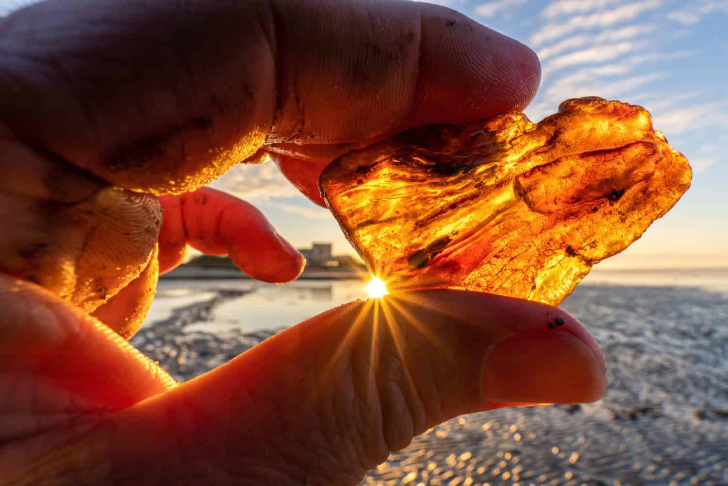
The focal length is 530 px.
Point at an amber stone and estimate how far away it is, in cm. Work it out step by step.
Pixel: (505, 199)
Edge pixels: (339, 223), (688, 173)
Size in the image = √((688 - 339)² + (223 - 173)²) = 353 px
Physical size ≈ 5.0 cm
Distance from the camera = focal length × physical size / size in the image = 530 × 5.0 / 353 = 7.5 cm
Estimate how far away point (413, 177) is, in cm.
7.3
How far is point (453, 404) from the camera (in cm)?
6.5
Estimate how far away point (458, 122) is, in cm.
7.4
